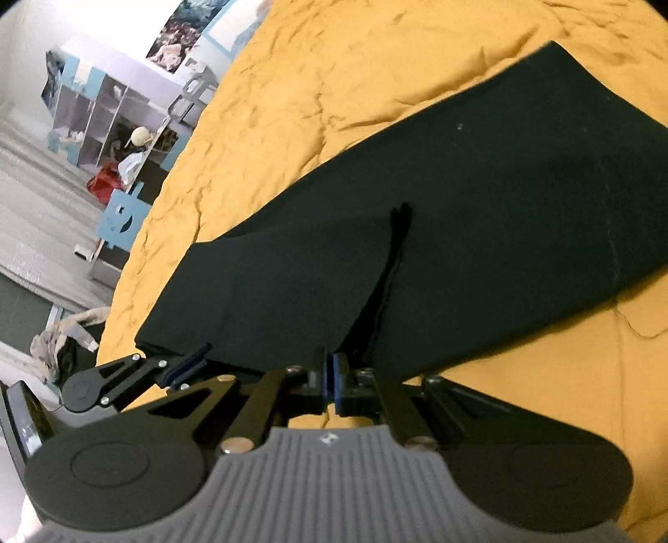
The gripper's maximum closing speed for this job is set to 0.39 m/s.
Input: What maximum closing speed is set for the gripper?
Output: 0.39 m/s
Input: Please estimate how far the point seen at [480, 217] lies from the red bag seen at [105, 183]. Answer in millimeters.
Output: 3205 millimeters
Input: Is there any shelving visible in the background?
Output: Yes, there is.
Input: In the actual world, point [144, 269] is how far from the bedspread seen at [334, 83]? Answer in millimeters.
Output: 709 millimeters
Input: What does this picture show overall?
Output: A gripper is held over a partly folded black cloth on a yellow quilted bedspread, with shelves and a curtain in the background.
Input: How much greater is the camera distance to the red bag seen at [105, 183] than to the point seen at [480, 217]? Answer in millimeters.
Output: 2155 millimeters
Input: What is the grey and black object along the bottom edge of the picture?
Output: A robotic gripper
